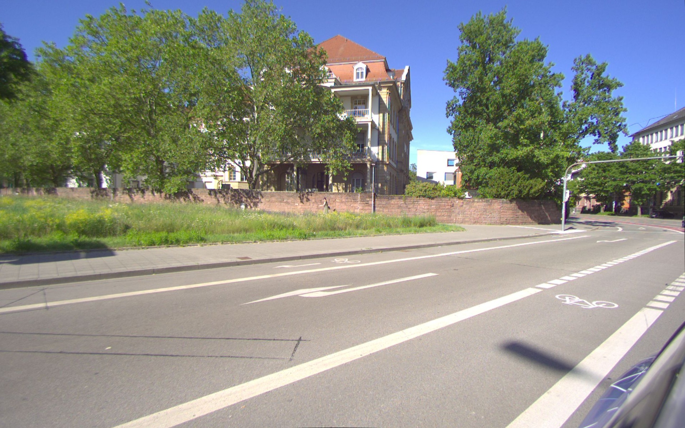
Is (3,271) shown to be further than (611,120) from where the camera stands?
No

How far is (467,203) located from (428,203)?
3628mm

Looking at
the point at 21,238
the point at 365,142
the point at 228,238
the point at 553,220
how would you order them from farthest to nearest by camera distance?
the point at 365,142, the point at 553,220, the point at 228,238, the point at 21,238

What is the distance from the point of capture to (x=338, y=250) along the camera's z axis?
11679mm

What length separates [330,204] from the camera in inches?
1203

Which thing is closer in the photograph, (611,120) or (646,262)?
(646,262)

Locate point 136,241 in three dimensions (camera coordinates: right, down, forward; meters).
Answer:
(-6.01, 0.91, 10.55)

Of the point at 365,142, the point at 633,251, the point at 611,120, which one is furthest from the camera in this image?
the point at 365,142

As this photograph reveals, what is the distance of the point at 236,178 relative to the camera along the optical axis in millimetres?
68524

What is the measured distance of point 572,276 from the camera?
8.18 m

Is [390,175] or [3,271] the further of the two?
[390,175]

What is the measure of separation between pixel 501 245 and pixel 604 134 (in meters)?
22.6

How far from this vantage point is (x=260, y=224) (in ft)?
49.1

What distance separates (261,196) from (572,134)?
3033 centimetres

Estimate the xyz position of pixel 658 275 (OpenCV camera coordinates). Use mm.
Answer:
(7641, 1517, 8444)

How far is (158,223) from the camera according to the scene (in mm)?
12269

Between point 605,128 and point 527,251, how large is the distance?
2432 centimetres

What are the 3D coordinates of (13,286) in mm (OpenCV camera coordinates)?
(-5941, 1351, 6480)

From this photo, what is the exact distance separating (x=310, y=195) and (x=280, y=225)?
51.2ft

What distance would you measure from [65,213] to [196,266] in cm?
718

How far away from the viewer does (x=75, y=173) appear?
61058 mm

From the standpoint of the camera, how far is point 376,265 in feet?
31.3

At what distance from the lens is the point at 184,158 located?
3375cm
